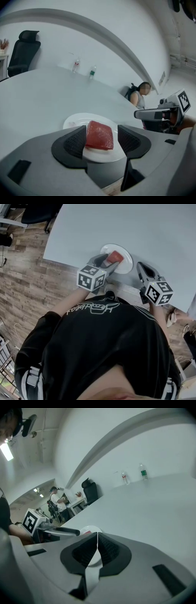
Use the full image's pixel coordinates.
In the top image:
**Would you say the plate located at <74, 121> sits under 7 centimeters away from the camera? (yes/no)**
no

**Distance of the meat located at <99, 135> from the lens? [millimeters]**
107

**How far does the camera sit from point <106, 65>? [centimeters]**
86.4

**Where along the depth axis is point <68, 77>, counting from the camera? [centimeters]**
42.4

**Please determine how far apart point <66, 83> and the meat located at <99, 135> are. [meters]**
0.327

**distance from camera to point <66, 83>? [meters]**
0.319

